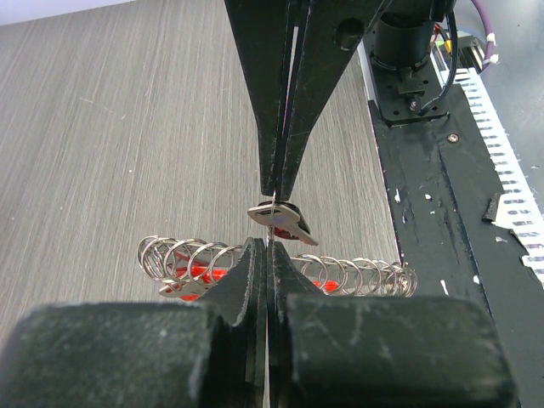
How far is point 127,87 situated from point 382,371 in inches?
20.87

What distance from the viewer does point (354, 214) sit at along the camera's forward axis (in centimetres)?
32.7

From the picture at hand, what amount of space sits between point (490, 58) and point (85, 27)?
62.3 cm

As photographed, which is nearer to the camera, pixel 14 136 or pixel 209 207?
pixel 209 207

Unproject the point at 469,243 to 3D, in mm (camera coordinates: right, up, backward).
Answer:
(175, -34, -294)

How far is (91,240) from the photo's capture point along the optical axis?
365 mm

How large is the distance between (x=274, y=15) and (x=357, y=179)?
0.267 metres

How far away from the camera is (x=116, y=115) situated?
0.453 meters

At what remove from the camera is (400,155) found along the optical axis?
349 mm

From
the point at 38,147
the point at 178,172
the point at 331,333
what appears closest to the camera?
the point at 331,333

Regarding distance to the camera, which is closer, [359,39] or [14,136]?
[359,39]

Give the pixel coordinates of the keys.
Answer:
(282,220)

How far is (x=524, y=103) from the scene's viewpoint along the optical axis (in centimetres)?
35.2

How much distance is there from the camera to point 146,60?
1.636 ft

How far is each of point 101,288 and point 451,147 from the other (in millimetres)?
386

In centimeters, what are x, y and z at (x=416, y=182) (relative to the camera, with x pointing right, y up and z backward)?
(14.3, 2.3, -33.1)

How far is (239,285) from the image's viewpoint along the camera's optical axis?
92mm

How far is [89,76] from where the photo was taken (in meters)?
0.504
